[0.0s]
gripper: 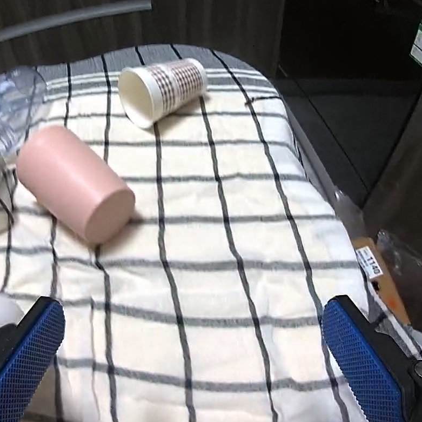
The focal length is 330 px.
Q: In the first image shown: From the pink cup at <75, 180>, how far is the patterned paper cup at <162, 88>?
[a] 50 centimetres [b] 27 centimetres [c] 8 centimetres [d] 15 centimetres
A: [d] 15 centimetres
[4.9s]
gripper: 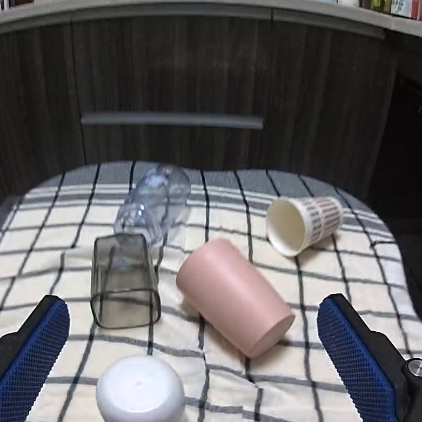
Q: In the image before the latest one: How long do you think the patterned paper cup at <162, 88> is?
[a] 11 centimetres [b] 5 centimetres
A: [a] 11 centimetres
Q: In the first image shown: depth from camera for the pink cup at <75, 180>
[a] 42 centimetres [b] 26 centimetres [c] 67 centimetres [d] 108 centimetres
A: [b] 26 centimetres
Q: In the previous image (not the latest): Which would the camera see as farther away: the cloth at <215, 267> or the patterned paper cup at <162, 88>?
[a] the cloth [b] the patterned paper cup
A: [b] the patterned paper cup
